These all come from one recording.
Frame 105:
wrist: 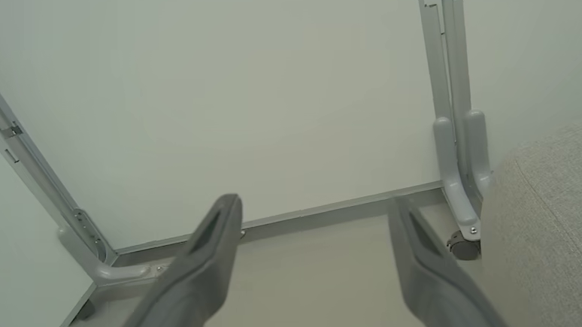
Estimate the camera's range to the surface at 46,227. 0.869 m
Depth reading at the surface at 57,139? 0.923 m
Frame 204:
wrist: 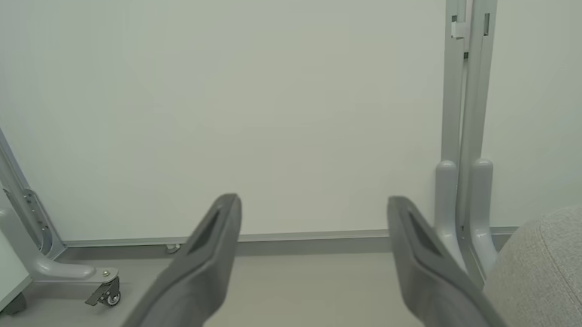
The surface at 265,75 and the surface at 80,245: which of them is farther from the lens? The surface at 80,245
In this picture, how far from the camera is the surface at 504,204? 0.733 m
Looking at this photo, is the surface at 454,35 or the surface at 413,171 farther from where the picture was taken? The surface at 413,171
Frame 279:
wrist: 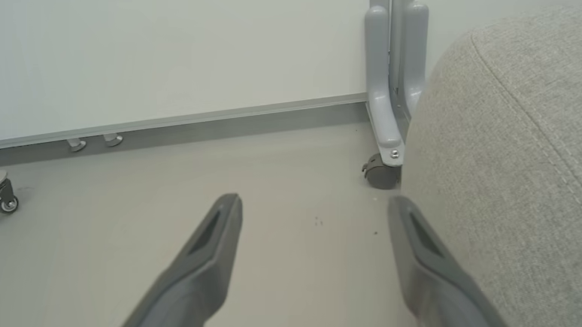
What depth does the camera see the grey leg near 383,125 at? 0.638 m
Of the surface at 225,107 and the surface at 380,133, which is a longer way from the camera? The surface at 225,107
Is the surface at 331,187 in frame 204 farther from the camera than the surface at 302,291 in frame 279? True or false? True
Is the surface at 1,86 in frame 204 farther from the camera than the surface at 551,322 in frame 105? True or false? True
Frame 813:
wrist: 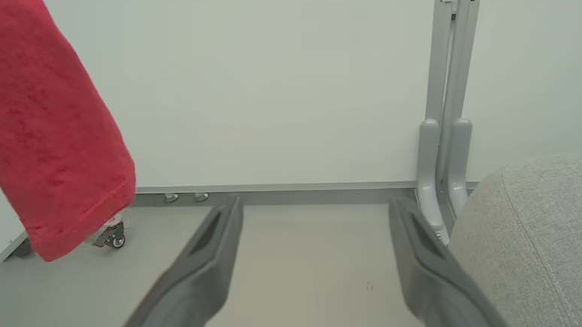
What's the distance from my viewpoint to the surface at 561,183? 0.378 m
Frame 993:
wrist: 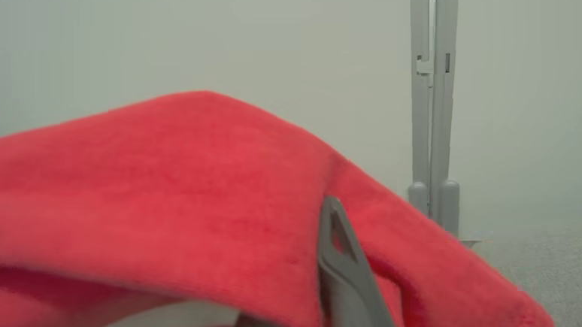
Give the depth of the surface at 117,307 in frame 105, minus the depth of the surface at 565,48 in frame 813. 0.308 m
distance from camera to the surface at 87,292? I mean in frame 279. 0.559 m
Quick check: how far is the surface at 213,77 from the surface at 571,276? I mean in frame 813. 0.700 m
